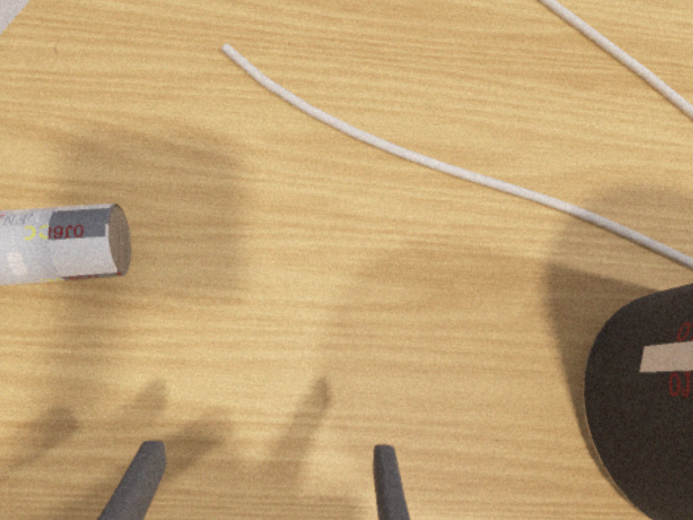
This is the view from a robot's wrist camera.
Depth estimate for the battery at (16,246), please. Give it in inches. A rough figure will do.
5 in

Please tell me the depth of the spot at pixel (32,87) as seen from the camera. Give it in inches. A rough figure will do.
6 in

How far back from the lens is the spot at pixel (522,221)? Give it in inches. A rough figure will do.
6 in

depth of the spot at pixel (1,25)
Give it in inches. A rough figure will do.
6 in

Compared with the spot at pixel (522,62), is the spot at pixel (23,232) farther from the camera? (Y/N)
N

